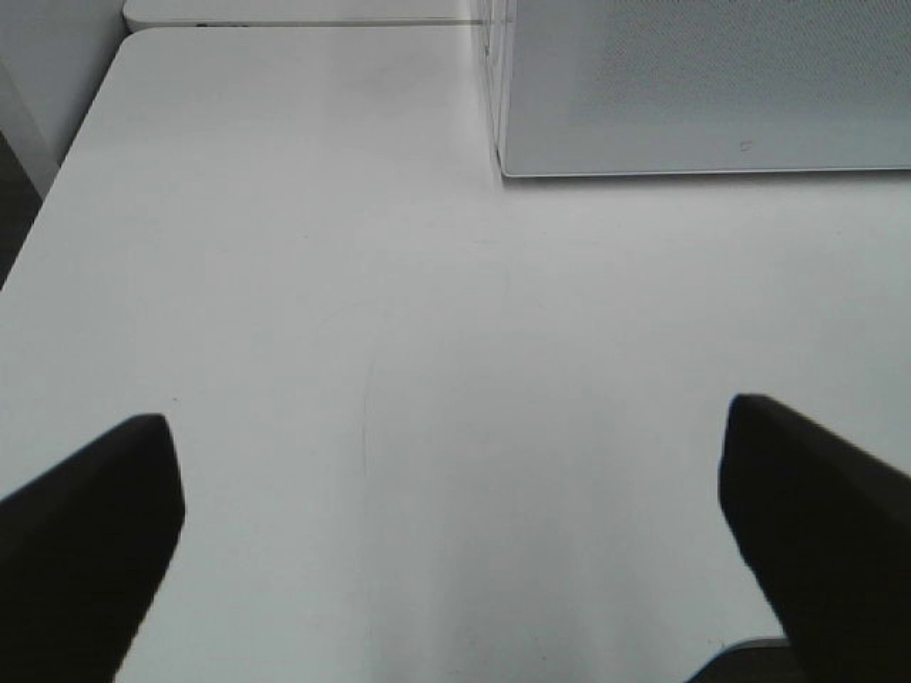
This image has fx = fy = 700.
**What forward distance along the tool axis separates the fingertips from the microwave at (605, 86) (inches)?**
15.1 inches along the approach axis.

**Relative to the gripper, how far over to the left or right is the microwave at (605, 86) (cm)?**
10.6 centimetres to the right or so.

